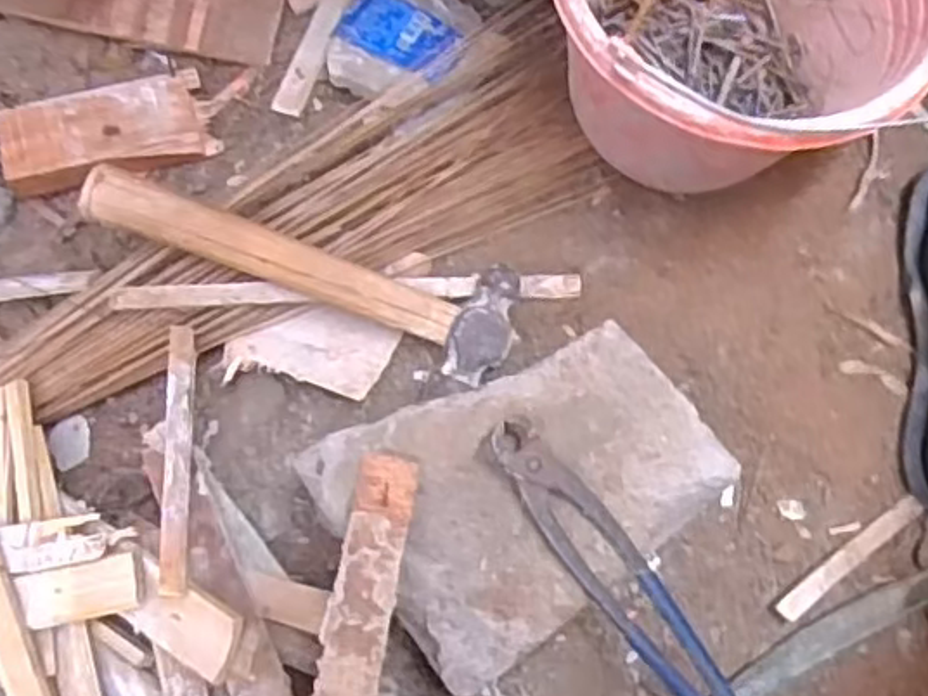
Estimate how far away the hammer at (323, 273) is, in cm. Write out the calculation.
Edge pixels: (79, 198), (506, 356)
Physical size across the view ≈ 29.8 cm
Apparent size = √((506 − 79)² + (356 − 198)²) = 455 px
Focal length ≈ 960 px
Depth = focal length × physical size / apparent size = 960 × 29.8 / 455 = 62.9 cm
